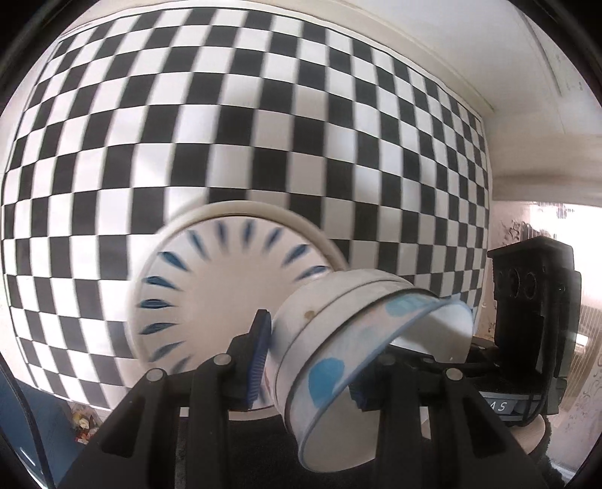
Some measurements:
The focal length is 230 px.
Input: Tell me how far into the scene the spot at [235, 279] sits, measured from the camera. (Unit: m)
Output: 0.186 m
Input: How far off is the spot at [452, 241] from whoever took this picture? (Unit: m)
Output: 0.337 m
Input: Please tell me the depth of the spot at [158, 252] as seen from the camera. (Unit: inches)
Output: 5.7 in
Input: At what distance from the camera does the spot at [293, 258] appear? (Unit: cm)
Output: 19.5 cm
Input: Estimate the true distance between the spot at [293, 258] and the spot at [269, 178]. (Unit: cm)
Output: 7.9 cm
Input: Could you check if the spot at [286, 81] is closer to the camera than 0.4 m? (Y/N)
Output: Y
